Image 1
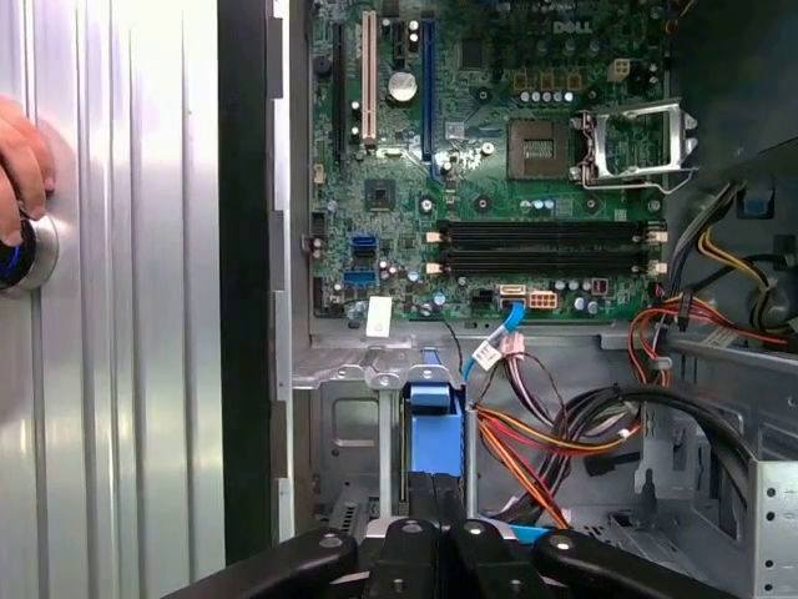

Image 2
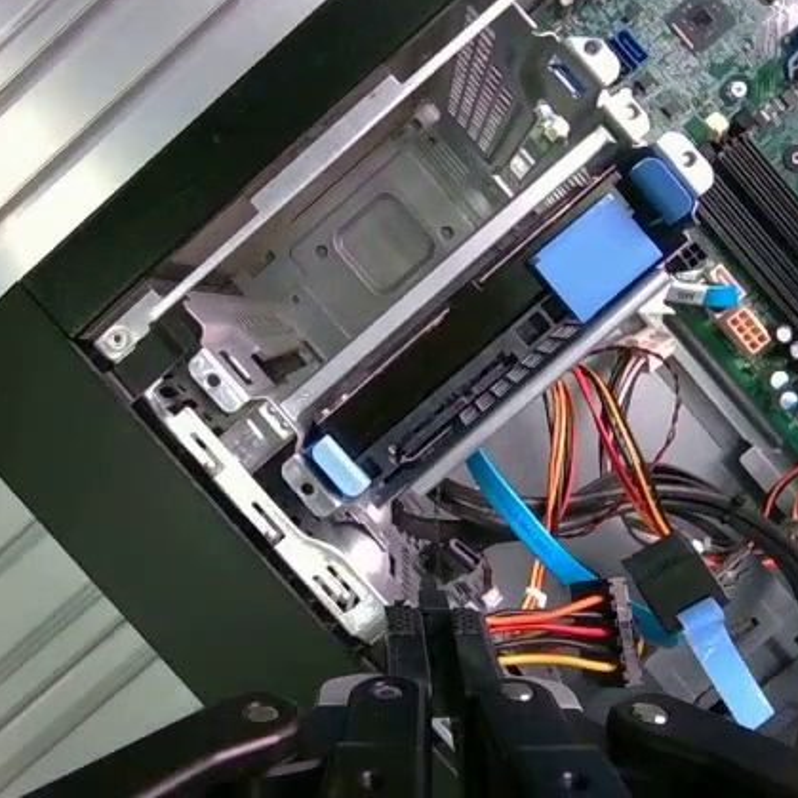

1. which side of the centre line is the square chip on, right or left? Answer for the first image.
Right.
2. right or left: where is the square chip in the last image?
Right.
